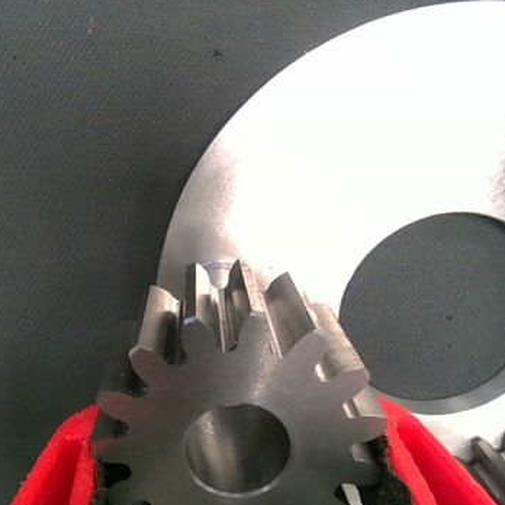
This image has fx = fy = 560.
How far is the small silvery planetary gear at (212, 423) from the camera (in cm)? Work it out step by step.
Physical span ≈ 3.6 cm
Edge pixels: (129, 467), (353, 350)
Apparent span = √((353 − 129)² + (467 − 350)²) = 253 px
Depth = focal length × physical span / apparent span = 560 × 3.6 / 253 = 8.0 cm
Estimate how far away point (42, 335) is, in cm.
14.3
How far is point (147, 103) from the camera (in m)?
0.126
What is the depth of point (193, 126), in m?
0.127
